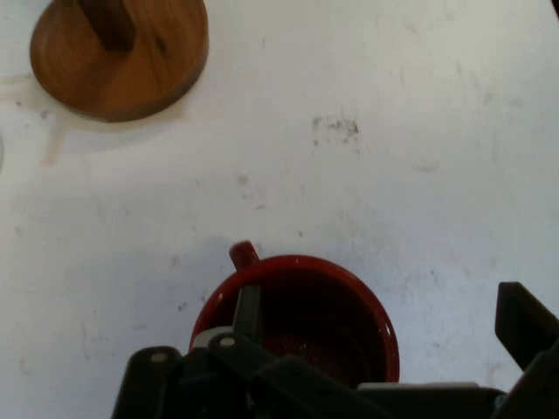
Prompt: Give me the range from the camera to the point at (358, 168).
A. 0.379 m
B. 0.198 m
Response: A.

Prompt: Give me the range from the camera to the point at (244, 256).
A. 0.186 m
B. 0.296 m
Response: B.

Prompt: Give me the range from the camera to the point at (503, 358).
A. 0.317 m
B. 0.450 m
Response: A.

